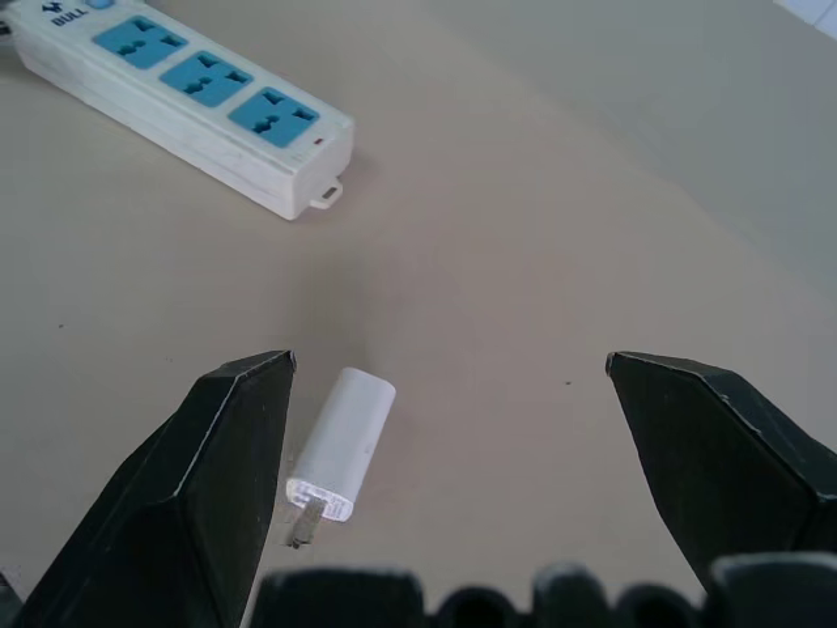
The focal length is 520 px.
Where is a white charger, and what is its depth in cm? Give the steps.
Location: (327, 480)
Edge pixels: (305, 448), (365, 470)
Span in the image = sqrt((365 - 305)**2 + (470 - 448)**2) = 64 px
Actual span ~ 2.3 cm
Depth = focal length * actual span / span in the image = 520 * 2.3 / 64 = 18.7 cm
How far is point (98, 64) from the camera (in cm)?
23.9
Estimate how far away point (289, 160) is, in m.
0.238
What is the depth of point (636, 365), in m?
0.093
